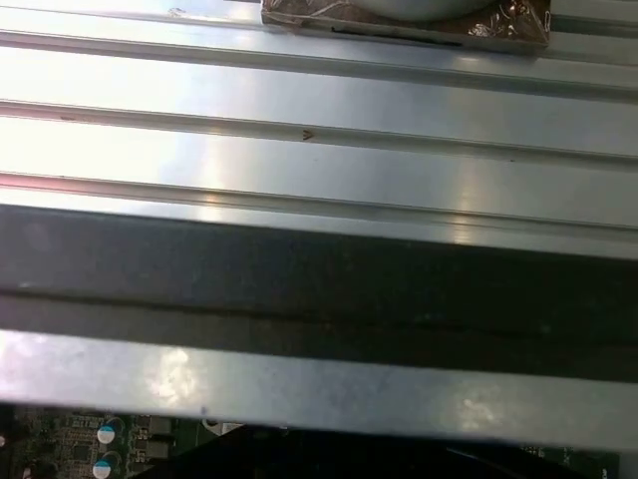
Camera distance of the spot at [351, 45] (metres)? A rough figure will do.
about 0.22 m
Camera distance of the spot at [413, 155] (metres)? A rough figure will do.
about 0.22 m
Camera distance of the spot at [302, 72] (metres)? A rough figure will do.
about 0.22 m
